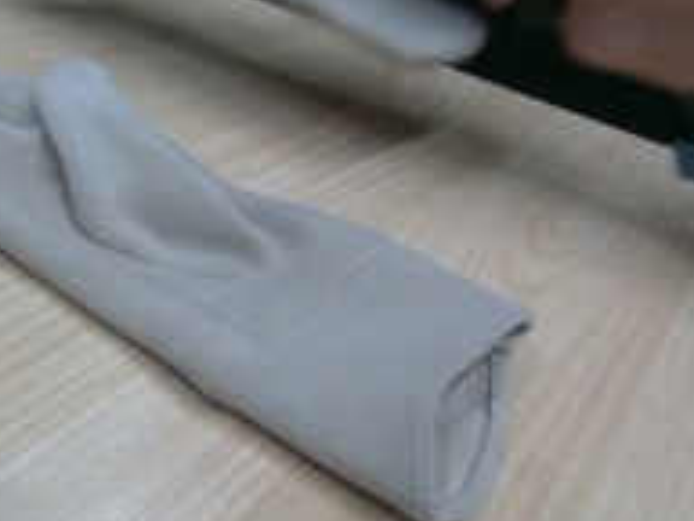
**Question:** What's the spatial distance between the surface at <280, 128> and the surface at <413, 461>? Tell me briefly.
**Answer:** roughly 7.5 in

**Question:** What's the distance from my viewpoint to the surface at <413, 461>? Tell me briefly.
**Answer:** Depth: 6.8 in.

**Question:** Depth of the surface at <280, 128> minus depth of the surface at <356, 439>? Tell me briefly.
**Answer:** by 5.8 in

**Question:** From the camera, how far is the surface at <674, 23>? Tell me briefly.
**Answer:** Around 11.2 in.

